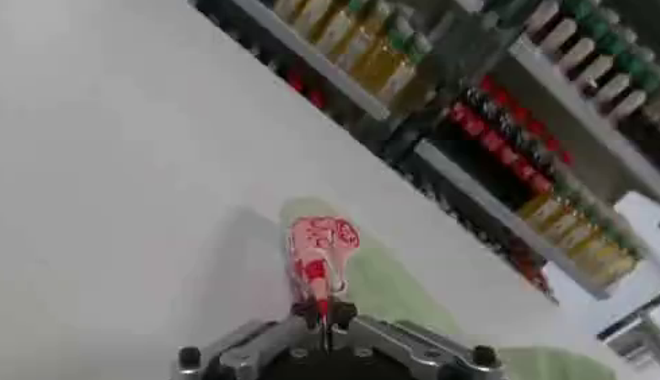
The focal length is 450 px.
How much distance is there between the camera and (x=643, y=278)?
226.2cm

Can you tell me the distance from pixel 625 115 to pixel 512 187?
14.00 inches

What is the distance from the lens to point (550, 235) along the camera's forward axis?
145.2 centimetres

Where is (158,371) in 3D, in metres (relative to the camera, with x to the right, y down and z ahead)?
(-0.067, 0.071, 0.168)

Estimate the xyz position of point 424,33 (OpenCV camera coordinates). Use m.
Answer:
(0.302, -0.504, 1.465)

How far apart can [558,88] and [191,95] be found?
1188 millimetres

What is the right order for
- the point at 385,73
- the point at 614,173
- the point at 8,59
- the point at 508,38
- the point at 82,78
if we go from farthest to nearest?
the point at 614,173 → the point at 385,73 → the point at 508,38 → the point at 82,78 → the point at 8,59

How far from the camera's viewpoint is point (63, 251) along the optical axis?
17.2 cm

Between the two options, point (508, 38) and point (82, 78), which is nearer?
point (82, 78)

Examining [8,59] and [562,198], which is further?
[562,198]

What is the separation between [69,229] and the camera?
181 mm

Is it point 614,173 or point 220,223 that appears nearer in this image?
point 220,223

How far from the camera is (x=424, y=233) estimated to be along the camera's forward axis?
0.496 metres

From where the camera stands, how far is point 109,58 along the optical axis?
299 millimetres

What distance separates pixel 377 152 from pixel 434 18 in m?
0.526

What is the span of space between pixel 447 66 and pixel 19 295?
113.9cm

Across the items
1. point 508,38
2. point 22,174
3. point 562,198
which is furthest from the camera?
point 562,198

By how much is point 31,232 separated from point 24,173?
0.108 ft

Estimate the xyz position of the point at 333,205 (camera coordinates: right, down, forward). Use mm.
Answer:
(2, 13, 380)

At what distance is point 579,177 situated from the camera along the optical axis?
5.680 feet

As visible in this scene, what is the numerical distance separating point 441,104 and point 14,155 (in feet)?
3.546

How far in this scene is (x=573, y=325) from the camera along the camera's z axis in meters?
0.658

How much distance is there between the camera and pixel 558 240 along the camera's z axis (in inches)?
57.63
